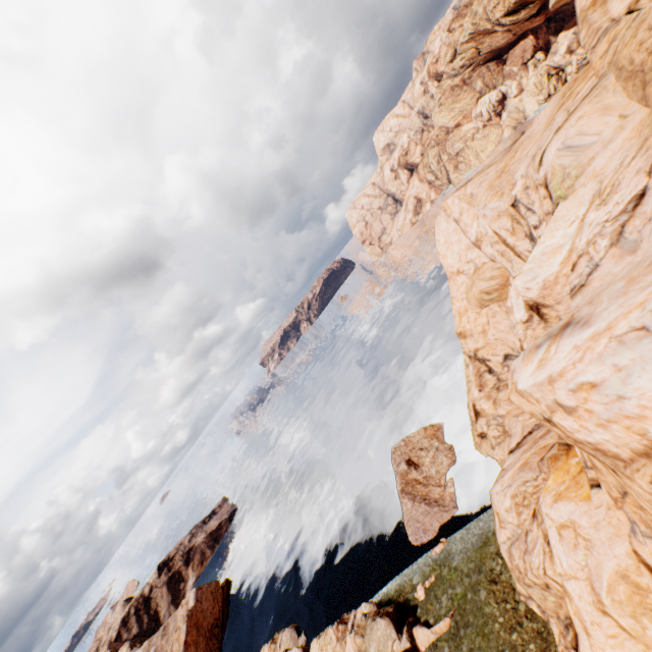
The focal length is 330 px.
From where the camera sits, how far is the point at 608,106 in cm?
1367

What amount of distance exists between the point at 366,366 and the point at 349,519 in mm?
38440

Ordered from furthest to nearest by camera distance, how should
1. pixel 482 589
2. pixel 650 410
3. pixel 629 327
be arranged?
1. pixel 482 589
2. pixel 629 327
3. pixel 650 410

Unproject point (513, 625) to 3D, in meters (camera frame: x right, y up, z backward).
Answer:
(11.41, -18.16, -19.80)

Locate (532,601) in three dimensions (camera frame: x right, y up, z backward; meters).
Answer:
(12.42, -16.59, -19.62)

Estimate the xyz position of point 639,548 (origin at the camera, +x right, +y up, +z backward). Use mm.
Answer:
(8243, -5857, -8578)

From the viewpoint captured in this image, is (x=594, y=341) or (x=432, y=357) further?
(x=432, y=357)

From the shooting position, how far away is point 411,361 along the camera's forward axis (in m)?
61.0

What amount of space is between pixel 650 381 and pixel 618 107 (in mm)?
14376

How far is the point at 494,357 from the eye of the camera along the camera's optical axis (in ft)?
110

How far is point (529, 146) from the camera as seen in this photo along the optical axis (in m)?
20.8

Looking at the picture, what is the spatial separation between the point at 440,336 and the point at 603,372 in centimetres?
5337

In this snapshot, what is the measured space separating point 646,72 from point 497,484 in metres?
24.1

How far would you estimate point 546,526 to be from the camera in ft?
53.0

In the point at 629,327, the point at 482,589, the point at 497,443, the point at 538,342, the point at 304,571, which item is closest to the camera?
the point at 629,327

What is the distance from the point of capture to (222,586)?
60.2m

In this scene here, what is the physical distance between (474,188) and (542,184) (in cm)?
909

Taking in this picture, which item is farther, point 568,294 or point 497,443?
point 497,443

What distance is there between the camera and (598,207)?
12.6 m

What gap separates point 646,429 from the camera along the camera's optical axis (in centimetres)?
598

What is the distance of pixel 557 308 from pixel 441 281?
63.6 meters

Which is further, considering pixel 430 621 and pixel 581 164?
pixel 430 621

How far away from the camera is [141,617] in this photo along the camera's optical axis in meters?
79.1
